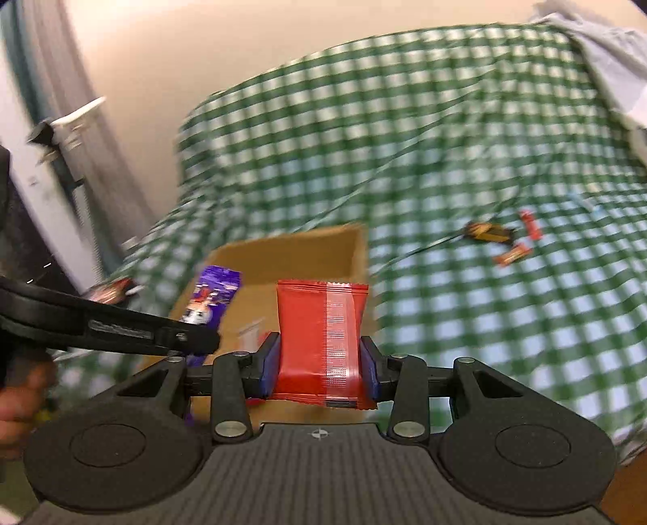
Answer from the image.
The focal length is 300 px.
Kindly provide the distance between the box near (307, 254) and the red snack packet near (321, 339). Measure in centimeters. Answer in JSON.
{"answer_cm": 40.3}
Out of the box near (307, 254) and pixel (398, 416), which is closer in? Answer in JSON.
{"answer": "pixel (398, 416)"}
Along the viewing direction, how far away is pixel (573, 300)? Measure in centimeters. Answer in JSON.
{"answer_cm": 35.2}
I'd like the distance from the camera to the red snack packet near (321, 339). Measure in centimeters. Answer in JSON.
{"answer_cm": 13.4}
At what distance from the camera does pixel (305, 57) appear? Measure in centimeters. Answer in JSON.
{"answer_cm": 62.4}
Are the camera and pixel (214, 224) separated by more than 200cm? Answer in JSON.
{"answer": false}
